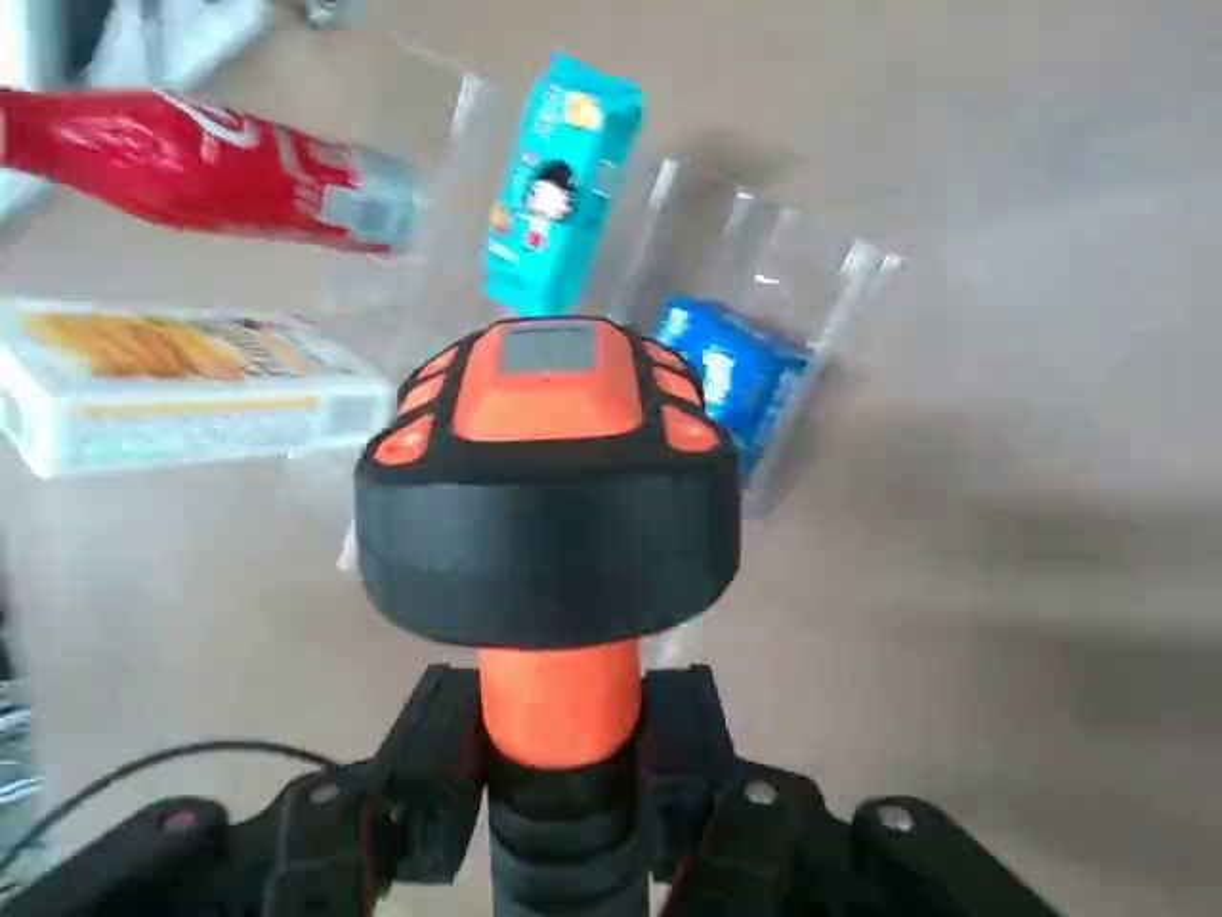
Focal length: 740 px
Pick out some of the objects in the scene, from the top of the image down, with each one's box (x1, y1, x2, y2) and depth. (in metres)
- clear plastic container: [325, 34, 517, 374]; 0.551 m
- blue package: [485, 53, 643, 315]; 0.333 m
- red bottle: [0, 90, 416, 252]; 0.280 m
- clear plastic container: [596, 160, 901, 516]; 0.442 m
- blue package: [657, 296, 813, 474]; 0.346 m
- white food box: [0, 300, 395, 478]; 0.285 m

